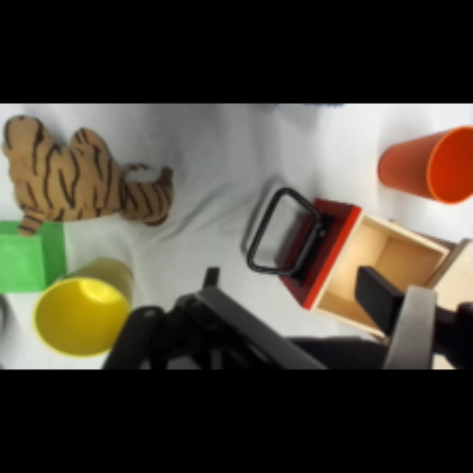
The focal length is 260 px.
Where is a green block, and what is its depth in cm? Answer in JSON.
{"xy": [26, 265], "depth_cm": 23.2}
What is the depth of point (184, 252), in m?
0.311
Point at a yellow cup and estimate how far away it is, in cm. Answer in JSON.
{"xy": [83, 315], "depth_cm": 27.5}
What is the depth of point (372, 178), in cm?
34.4
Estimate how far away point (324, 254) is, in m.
0.265
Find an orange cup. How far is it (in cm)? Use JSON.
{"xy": [440, 165], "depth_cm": 31.6}
